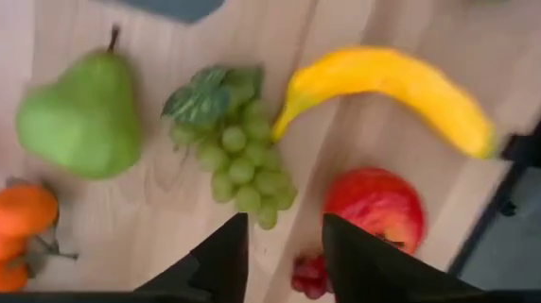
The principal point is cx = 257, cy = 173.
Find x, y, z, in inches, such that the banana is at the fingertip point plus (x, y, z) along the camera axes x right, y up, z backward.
(2.7, 3.7, -4.3)

